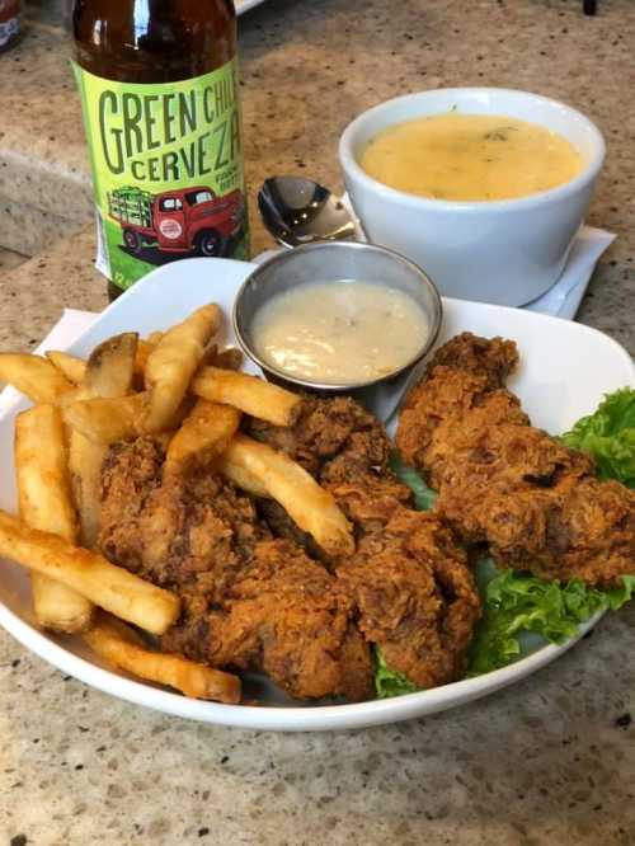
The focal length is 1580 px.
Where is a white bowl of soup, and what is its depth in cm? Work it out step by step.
Location: (474, 187)
Opposite edges: (339, 156), (586, 210)
Apparent size = sqrt((586 - 339)^2 + (210 - 156)^2) = 253 px
Physical size ≈ 9.4 cm
Depth = focal length * physical size / apparent size = 1580 * 9.4 / 253 = 58.7 cm
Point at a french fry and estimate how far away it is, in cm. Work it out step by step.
Location: (48, 510)
Opposite edges: (36, 405), (64, 631)
Apparent size = sqrt((64 - 36)^2 + (631 - 405)^2) = 228 px
Physical size ≈ 7.0 cm
Depth = focal length * physical size / apparent size = 1580 * 7.0 / 228 = 48.5 cm
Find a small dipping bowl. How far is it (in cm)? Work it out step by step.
Location: (334, 272)
Opposite edges: (243, 287), (438, 328)
Apparent size = sqrt((438 - 243)^2 + (328 - 287)^2) = 199 px
Physical size ≈ 7.1 cm
Depth = focal length * physical size / apparent size = 1580 * 7.1 / 199 = 56.4 cm
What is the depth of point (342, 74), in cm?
79.8
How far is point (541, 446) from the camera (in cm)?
47.8
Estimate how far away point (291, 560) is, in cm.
46.7
